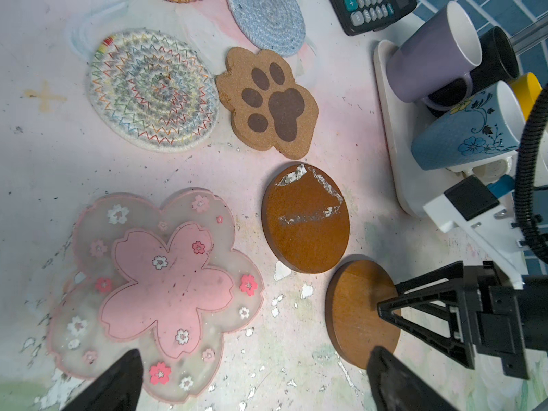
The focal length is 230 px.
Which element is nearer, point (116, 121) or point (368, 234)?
point (116, 121)

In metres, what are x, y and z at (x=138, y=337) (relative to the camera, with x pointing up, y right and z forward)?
(-0.089, -0.097, 0.152)

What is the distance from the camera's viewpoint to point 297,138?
0.886ft

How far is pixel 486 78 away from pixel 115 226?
509mm

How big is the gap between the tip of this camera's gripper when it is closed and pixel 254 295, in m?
0.117

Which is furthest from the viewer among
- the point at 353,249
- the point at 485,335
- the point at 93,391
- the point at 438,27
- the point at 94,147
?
the point at 438,27

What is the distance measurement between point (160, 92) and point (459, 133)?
1.191ft

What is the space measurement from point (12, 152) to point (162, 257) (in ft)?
0.376

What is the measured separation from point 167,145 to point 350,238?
0.733ft

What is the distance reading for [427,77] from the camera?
36.4cm

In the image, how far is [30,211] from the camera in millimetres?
137

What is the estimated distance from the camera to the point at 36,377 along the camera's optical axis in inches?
4.72

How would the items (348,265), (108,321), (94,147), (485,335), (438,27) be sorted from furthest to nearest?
(438,27) > (348,265) > (485,335) > (94,147) > (108,321)

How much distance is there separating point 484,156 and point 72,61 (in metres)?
0.458

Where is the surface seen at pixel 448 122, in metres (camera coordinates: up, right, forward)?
(0.102, 0.233, 0.340)

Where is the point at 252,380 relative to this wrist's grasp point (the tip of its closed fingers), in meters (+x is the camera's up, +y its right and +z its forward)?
(-0.082, -0.010, 0.098)

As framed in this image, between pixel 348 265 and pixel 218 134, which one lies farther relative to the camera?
pixel 348 265

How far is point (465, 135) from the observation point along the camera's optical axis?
324 mm

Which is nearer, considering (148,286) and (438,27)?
(148,286)

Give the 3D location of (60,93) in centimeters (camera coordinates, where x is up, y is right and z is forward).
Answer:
(7.6, -15.6, 16.1)

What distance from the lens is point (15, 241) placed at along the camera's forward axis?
130 mm

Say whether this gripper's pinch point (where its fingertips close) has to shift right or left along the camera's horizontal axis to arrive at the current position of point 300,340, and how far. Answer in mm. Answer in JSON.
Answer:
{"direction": "right", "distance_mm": 34}

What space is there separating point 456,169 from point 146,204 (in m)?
0.488

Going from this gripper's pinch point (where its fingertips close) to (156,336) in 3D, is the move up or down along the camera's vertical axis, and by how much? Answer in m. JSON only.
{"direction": "down", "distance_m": 0.033}

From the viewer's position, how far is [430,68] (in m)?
0.353

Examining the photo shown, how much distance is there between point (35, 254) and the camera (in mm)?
134

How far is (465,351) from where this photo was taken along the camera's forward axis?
7.81 inches
